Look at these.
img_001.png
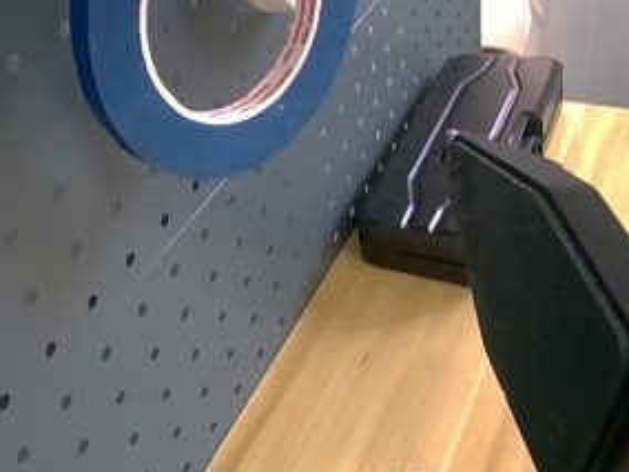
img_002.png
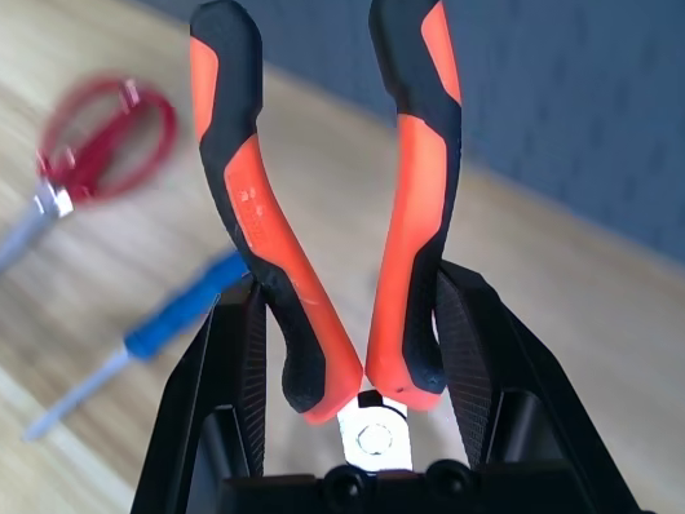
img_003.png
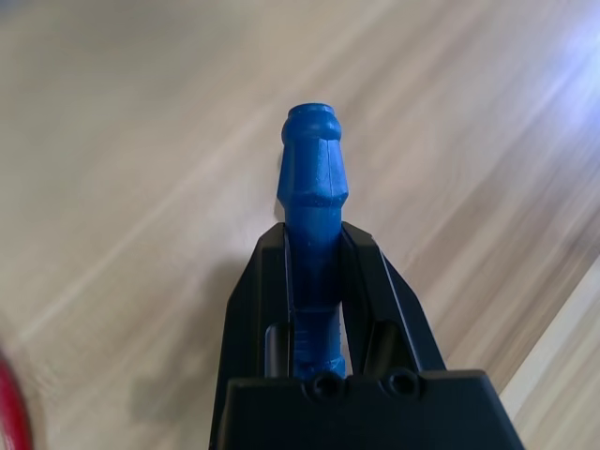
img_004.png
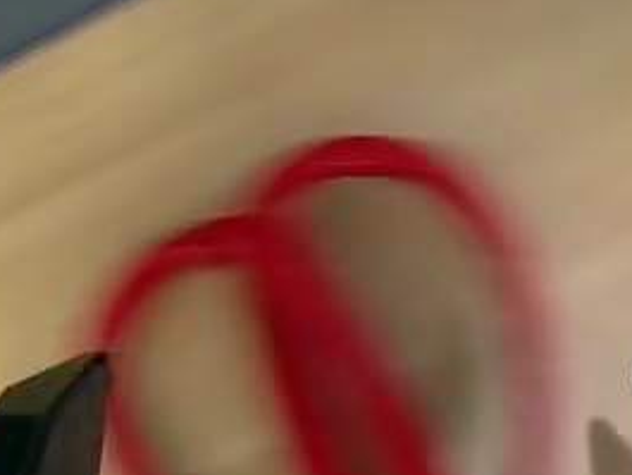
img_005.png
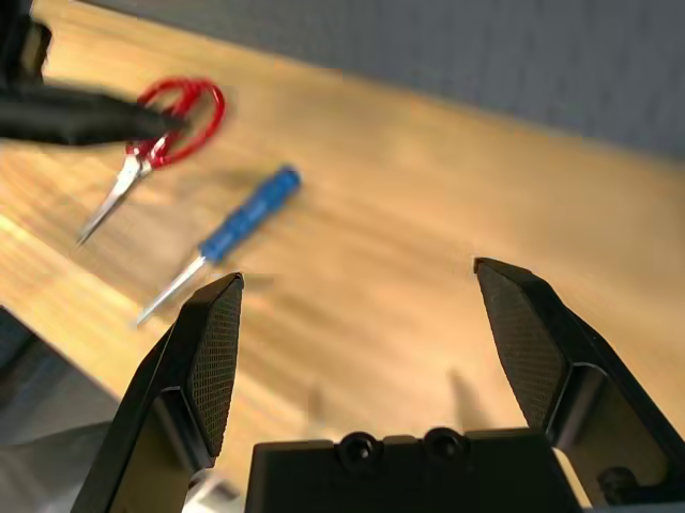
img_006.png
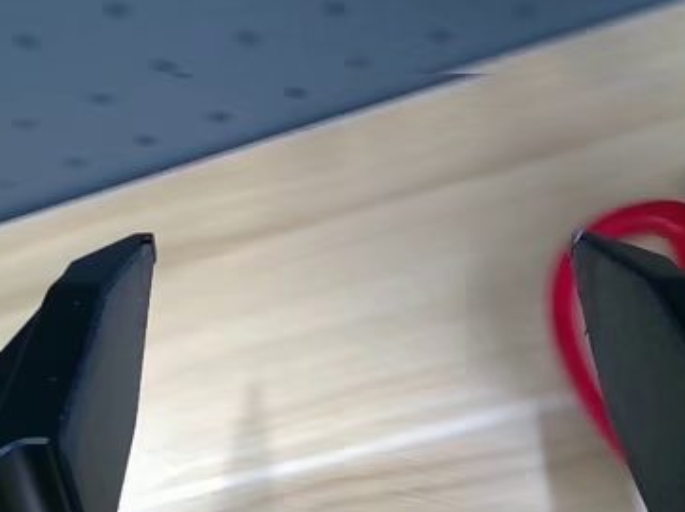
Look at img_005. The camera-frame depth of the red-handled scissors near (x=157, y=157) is 35 cm.
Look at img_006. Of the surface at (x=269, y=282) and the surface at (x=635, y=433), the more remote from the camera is the surface at (x=269, y=282).
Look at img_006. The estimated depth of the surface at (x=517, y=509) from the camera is 19 cm.
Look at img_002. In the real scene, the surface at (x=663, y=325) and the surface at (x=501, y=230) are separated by 9 cm, point to point.
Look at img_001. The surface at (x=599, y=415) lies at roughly 10 cm from the camera.
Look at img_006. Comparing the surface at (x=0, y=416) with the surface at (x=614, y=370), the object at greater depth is the surface at (x=614, y=370).
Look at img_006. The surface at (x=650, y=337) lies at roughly 10 cm from the camera.
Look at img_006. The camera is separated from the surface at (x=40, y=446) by 8 cm.
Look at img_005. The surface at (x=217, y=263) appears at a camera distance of 30 cm.
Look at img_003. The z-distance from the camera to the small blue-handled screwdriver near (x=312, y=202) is 11 cm.
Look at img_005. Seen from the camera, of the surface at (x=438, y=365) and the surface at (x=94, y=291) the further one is the surface at (x=94, y=291).
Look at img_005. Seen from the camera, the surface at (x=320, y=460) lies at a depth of 6 cm.
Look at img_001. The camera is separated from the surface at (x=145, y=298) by 33 cm.
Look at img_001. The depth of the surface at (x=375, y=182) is 56 cm.
